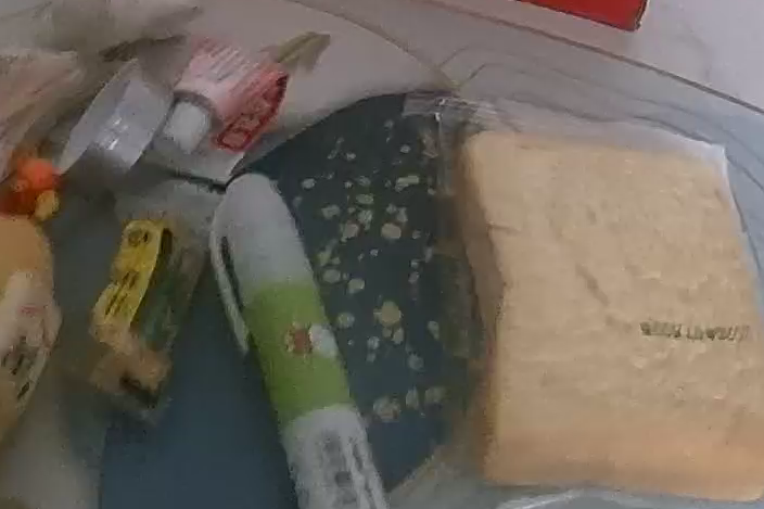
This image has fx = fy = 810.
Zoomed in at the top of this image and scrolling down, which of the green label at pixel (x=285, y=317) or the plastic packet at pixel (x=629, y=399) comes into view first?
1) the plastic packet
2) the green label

2)

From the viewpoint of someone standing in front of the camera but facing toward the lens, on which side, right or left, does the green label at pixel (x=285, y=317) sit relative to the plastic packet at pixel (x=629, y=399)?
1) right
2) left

1)

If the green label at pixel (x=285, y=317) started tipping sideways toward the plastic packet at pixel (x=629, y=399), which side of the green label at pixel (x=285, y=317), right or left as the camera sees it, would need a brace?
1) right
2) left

1)

